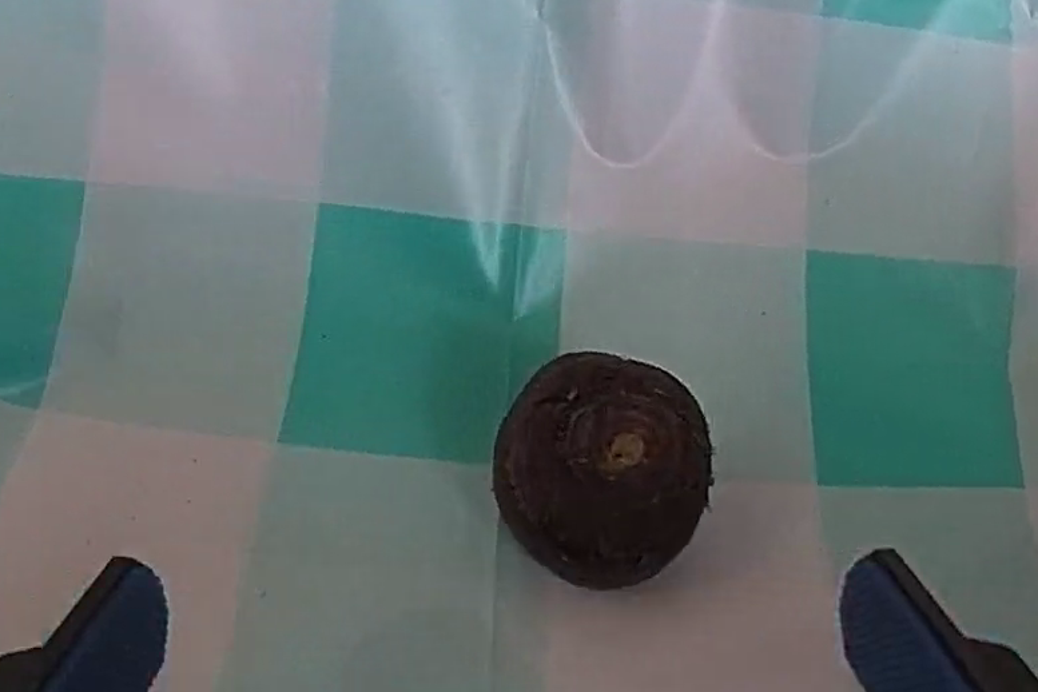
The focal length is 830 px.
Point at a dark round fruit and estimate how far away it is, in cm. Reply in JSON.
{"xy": [604, 446], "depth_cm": 14.0}
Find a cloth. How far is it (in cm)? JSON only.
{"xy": [107, 79], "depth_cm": 17.0}
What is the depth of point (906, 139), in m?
0.18
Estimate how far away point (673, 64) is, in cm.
17.7
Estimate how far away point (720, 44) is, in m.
0.17
